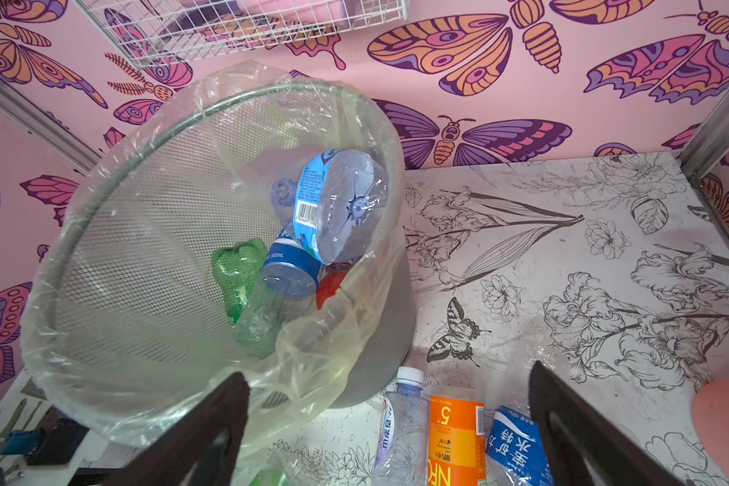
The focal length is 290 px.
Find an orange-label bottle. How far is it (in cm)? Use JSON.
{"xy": [456, 461], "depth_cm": 27.7}
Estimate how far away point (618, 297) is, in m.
0.381
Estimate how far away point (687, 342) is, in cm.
34.0
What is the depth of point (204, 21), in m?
0.264
